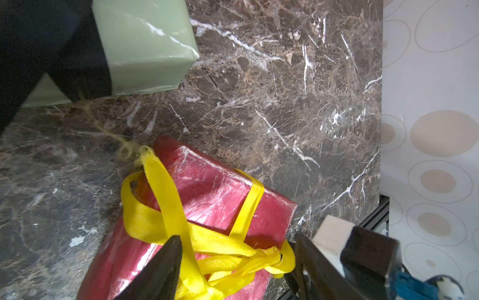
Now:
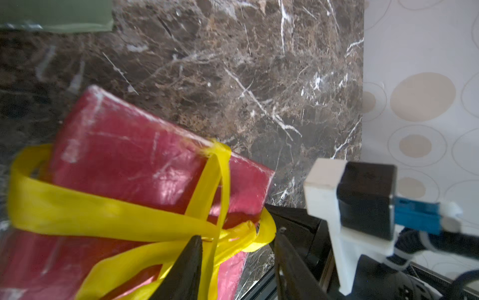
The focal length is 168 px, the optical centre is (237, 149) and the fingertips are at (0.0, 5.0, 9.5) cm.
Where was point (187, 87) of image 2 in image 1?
[225, 127]
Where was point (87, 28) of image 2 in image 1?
[163, 89]
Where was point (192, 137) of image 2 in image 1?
[238, 178]
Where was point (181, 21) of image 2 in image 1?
[225, 76]
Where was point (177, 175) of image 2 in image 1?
[226, 206]
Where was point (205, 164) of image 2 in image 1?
[245, 198]
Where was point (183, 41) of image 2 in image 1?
[226, 91]
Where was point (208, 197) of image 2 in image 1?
[246, 223]
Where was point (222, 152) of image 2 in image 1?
[258, 189]
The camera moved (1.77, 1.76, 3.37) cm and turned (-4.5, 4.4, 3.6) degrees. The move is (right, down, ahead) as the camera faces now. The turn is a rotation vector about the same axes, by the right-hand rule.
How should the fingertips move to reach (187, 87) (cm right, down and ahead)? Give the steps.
Match in image 1: (225, 127)
Lens distortion: small, but non-square pixels can throw off triangulation
Depth by eye ≈ 16.8 cm
Right of the camera ≈ -5.0 cm
Down from the camera ≈ -5.8 cm
From the fingertips = (right, down, depth) - fingertips = (-5.0, -5.8, 16.8) - (0.0, 5.0, 9.5) = (-5.0, -10.8, 7.3) cm
Would closing now pinch that exact spot? no
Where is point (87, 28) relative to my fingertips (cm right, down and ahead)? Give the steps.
Match in image 1: (163, 89)
Lens distortion: small
With the camera's turn undone = (163, 89) rotated by (4.5, -4.4, -3.6) degrees = (140, 77)
Disparity in x = 140 - 87 = 53 px
Pixels from centre = 140 - 237 = -97 px
Depth = (focal length × move right - pixels from centre × move ahead) / disparity = (168 × 1.77 - (-97) × 3.37) / 53 = (297.36 - (-326.89)) / 53 = 624.25 / 53 = 11.8 cm
Right of the camera ≈ -10.6 cm
Down from the camera ≈ -8.0 cm
From the fingertips = (right, down, depth) - fingertips = (-10.6, -8.0, 11.8) - (0.0, 5.0, 9.5) = (-10.6, -13.0, 2.3) cm
Would closing now pinch that exact spot? no
